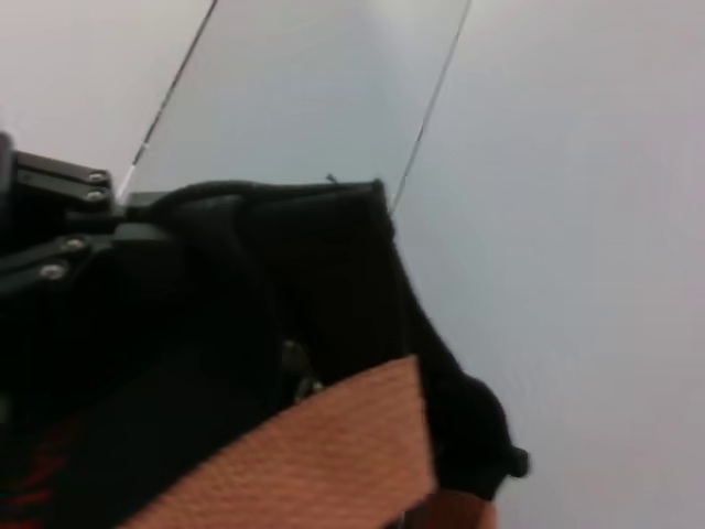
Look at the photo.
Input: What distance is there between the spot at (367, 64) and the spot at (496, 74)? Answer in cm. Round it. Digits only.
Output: 15
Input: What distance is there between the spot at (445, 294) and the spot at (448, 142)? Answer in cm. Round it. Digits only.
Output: 16
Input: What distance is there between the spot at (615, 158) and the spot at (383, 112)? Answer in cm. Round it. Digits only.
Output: 24
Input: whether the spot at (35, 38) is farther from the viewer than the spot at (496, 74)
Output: yep
